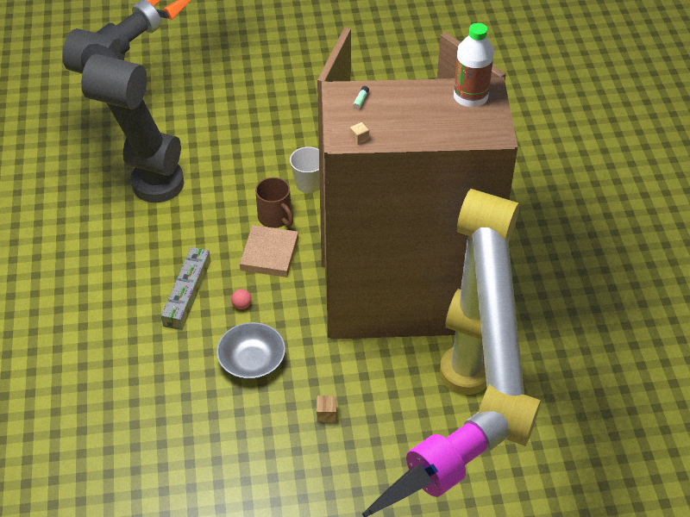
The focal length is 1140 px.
Kindly provide the distance between point x=330, y=152 and the battery at x=360, y=97.
Answer: 0.13 m.
Kindly provide the distance between the cube at x=359, y=133 and the box at x=185, y=289.
Answer: 0.64 m.
Kindly provide the distance between point x=655, y=89 and the cup at x=306, y=169.
Answer: 0.92 m.
Kindly provide the distance between point x=561, y=81 and point x=466, y=295.
Answer: 1.01 m.
Kindly provide the distance between point x=533, y=388 and point x=661, y=69.
Answer: 1.06 m.
Which has the larger depth value, the cube at x=359, y=133 or the box at x=185, y=289?
Answer: The box.
